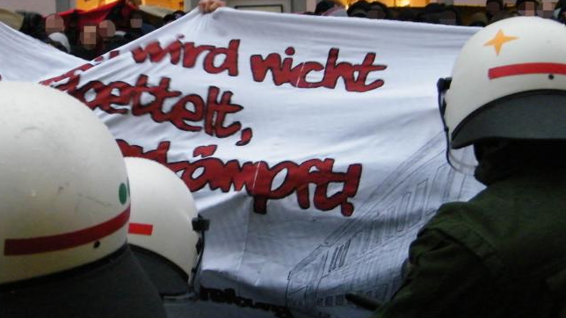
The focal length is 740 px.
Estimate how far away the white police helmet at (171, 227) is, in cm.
203.7
